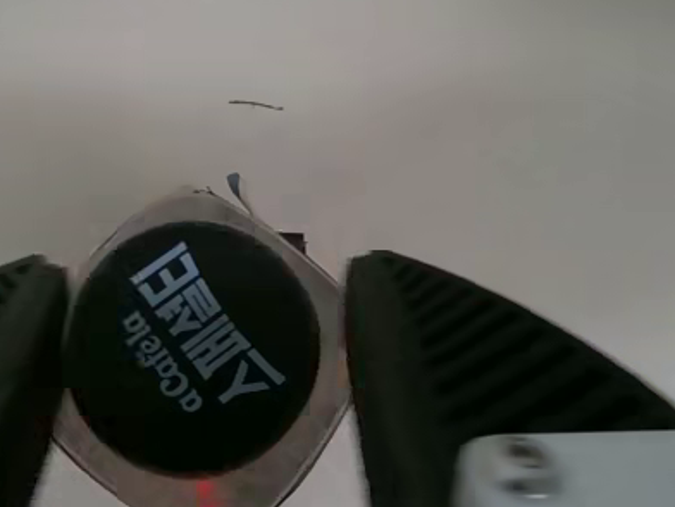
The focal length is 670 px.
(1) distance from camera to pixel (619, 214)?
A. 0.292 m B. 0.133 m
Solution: A
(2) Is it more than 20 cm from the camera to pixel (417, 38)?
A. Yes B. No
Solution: A
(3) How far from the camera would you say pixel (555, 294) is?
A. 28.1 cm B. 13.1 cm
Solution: A
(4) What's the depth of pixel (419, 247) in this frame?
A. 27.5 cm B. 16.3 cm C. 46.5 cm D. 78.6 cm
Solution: A
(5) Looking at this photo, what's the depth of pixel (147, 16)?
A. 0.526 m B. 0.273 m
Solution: B
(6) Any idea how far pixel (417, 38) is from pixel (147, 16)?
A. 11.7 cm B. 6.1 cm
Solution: A
